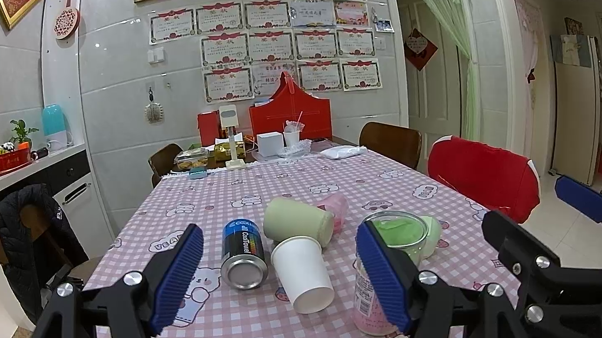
The true width of the dark can is 5.7 cm.
Measured from the camera, the dark can is 32.3 cm away.
The white paper cup near column 298, row 263 lies at a distance from the dark can near column 245, row 267 of about 7.3 cm.
